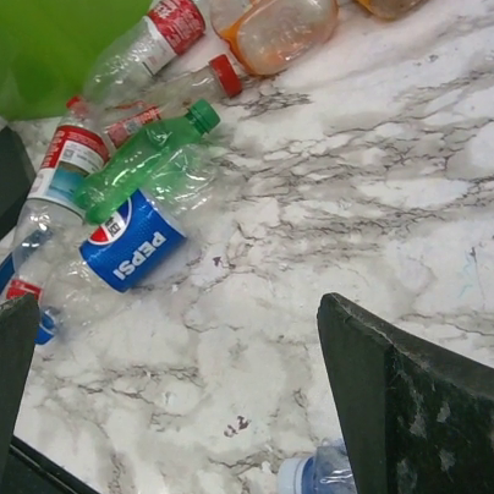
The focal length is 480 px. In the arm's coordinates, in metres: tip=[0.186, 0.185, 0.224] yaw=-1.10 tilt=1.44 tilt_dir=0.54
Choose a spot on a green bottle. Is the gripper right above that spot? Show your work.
Green bottle: at (110, 186)
Where the gripper would land: (356, 424)
Gap right in the image: about -0.170 m
Gap up in the image: about 0.222 m
Image right, in the arm's axes = (cos(yaw), sin(yaw)) = (cos(-1.10), sin(-1.10)) = (0.454, -0.891)
Image up, in the arm's axes = (-sin(yaw), cos(yaw)) = (0.891, 0.454)
Move = gap right * image right + gap up * image up = -0.170 * (0.454, -0.891) + 0.222 * (0.891, 0.454) = (0.121, 0.252) m
New position = tip + move = (0.186, 0.185) + (0.121, 0.252) = (0.307, 0.437) m
Distance to move = sqrt(0.121^2 + 0.252^2) = 0.280 m
Lined up (within 0.02 m)? 0.280 >= 0.02, so no
